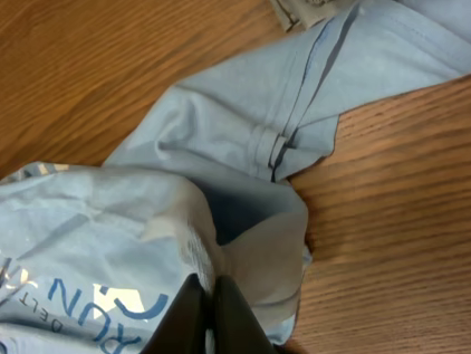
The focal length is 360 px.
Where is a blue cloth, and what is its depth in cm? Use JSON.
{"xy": [54, 254], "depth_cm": 32.3}
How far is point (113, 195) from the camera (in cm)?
28.7
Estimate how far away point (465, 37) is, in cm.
20.2
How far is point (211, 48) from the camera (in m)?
0.27
